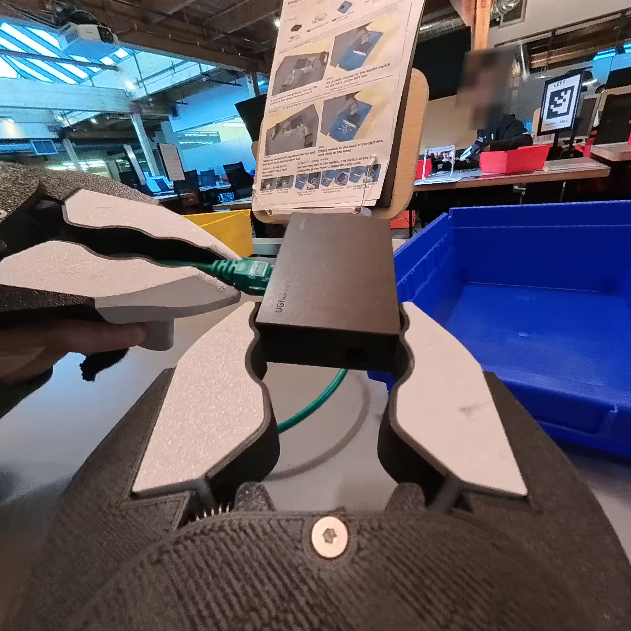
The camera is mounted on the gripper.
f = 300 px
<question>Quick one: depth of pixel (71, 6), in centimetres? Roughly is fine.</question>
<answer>410 centimetres</answer>
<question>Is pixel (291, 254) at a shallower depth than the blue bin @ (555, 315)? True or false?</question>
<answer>true</answer>
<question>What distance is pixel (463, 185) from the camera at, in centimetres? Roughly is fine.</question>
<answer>148 centimetres</answer>
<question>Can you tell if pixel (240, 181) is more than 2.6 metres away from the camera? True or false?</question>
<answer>true</answer>
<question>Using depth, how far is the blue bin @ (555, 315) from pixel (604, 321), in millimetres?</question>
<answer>40 millimetres</answer>
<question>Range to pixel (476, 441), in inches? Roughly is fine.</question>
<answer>3 inches</answer>
